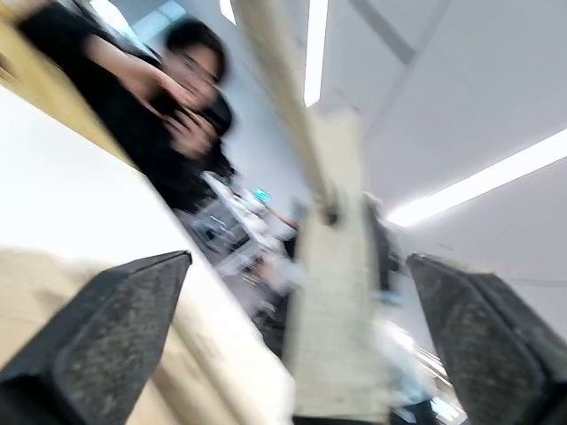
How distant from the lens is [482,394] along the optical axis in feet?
0.197

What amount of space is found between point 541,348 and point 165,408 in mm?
256

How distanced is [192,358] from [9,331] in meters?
0.176

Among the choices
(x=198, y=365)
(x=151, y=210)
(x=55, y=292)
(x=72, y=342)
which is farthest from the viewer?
(x=151, y=210)

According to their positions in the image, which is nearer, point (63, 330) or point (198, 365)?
point (63, 330)

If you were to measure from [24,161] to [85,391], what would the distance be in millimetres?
332

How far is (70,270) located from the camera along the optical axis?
22.9 centimetres

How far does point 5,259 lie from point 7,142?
0.165 m

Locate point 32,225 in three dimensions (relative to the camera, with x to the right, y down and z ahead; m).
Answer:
(-0.218, -0.007, 0.224)

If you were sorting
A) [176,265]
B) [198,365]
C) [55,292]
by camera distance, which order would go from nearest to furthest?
[176,265], [55,292], [198,365]

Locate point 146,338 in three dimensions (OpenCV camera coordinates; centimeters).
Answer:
(-4.0, 2.9, 7.3)

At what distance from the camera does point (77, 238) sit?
0.873 feet

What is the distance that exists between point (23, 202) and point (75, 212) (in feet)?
0.193

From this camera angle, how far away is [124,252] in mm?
323

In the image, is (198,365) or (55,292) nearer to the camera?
(55,292)

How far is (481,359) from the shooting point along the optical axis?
6.1 cm

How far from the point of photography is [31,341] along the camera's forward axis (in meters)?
0.048

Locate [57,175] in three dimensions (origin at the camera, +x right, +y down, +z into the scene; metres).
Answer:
(-0.269, -0.066, 0.306)

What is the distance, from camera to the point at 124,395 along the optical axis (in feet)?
0.212

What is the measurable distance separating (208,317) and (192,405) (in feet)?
0.535

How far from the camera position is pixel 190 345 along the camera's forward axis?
0.310m

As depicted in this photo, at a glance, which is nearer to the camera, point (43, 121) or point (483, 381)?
point (483, 381)

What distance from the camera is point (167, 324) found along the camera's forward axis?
84 mm
